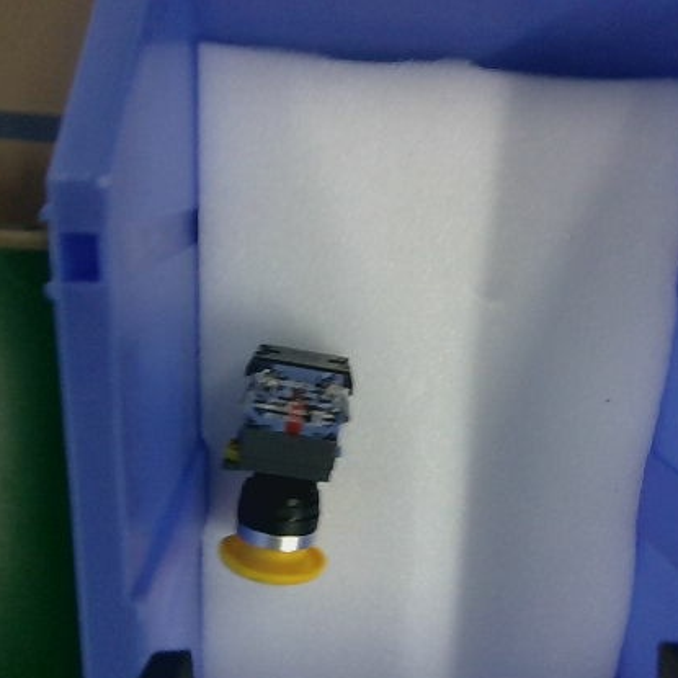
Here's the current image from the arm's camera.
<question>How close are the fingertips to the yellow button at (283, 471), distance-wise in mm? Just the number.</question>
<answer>107</answer>
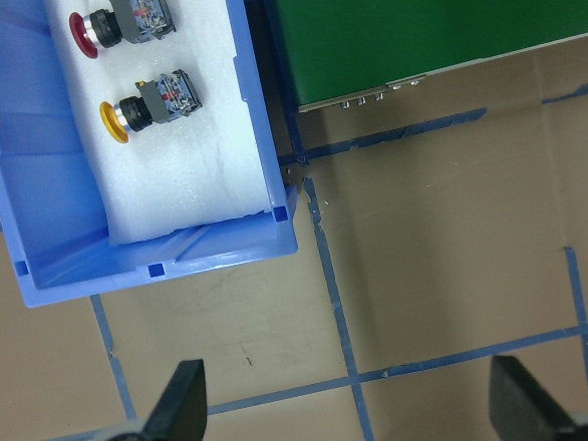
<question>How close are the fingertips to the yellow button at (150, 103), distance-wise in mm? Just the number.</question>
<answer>311</answer>
